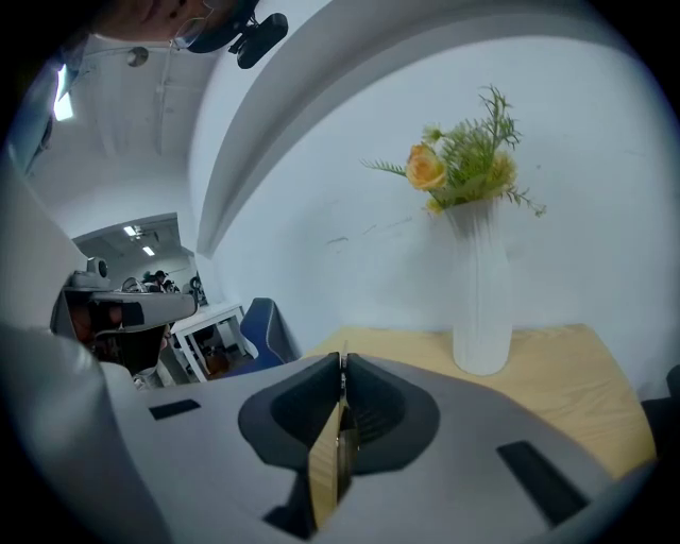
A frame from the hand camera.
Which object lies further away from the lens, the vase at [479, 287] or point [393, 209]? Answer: point [393, 209]
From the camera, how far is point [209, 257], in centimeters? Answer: approximately 195.7 centimeters
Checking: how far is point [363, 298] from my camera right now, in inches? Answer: approximately 17.5 inches
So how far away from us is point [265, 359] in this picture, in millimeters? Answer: approximately 906 millimeters
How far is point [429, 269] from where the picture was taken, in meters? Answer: approximately 0.318 meters
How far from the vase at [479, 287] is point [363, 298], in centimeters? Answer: approximately 30.2 centimeters
